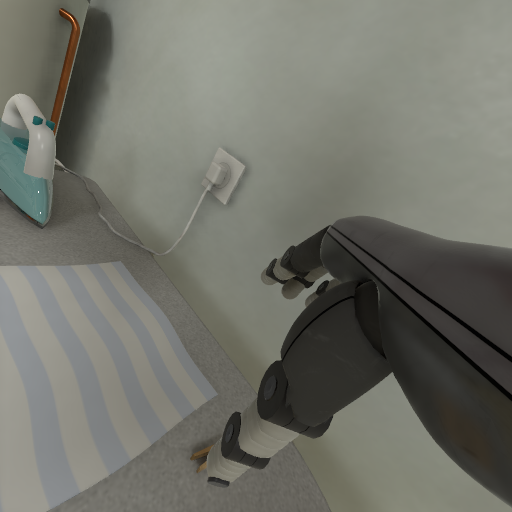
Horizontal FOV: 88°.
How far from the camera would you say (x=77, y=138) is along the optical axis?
3.003ft

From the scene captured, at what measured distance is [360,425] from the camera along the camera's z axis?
36.8cm

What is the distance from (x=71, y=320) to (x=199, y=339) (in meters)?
0.170

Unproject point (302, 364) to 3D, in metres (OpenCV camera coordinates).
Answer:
(0.014, 0.033, 0.079)

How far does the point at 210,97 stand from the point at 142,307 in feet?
1.438

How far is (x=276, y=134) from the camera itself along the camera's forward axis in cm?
45.0

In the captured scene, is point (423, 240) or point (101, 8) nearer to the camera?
point (423, 240)

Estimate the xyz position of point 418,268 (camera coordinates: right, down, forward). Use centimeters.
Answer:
(3.8, 0.3, 6.1)

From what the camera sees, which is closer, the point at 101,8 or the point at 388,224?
the point at 388,224

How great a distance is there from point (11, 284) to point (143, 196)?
0.409 meters

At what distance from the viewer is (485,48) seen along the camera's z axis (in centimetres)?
29.4

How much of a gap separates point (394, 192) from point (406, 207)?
1.00 inches

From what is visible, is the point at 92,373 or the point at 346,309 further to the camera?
the point at 92,373

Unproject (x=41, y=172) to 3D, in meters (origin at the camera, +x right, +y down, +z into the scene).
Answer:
(-0.345, -0.134, 0.422)

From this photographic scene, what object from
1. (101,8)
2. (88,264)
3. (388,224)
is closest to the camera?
(388,224)

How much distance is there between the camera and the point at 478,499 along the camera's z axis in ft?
0.968

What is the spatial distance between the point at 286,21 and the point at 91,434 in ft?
2.052

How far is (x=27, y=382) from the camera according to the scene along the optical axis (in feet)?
0.806

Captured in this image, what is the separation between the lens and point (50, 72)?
2.219ft

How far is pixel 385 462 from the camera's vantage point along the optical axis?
0.350m

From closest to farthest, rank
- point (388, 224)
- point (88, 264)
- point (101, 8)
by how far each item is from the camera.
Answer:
1. point (388, 224)
2. point (88, 264)
3. point (101, 8)

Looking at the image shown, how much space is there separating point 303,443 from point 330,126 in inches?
19.56

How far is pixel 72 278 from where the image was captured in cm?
37.4
